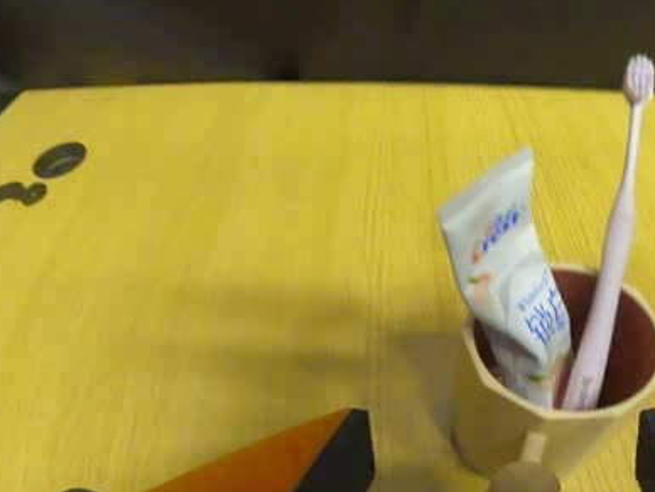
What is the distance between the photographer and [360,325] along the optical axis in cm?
30.5

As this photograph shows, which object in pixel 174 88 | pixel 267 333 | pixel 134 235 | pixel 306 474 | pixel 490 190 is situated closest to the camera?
pixel 306 474

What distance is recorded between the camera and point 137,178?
0.417 m

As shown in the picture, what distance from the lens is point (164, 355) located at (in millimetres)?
296

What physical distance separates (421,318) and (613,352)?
12.7 cm

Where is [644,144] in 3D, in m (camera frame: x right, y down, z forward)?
(0.277, -0.101, 0.411)

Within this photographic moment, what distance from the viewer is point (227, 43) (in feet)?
1.488

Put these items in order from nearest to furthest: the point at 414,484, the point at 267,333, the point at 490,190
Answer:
the point at 490,190, the point at 414,484, the point at 267,333

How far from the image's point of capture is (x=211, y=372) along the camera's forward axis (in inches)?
11.32

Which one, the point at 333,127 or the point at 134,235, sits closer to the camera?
the point at 134,235

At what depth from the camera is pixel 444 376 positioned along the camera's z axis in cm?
27.6

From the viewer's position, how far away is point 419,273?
1.081 feet

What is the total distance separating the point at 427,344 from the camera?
292 mm

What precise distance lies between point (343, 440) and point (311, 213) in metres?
0.253

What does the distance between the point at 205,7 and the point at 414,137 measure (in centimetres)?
22.4

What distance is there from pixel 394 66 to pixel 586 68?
0.598 feet

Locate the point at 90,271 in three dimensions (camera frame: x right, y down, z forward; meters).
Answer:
(-0.164, 0.023, 0.344)

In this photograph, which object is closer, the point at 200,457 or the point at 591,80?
the point at 200,457

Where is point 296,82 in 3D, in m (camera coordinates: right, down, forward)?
(-0.035, -0.169, 0.485)

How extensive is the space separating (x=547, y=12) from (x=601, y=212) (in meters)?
0.202

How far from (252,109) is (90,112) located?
0.173 m

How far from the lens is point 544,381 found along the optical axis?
167 millimetres

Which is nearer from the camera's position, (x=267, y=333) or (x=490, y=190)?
(x=490, y=190)
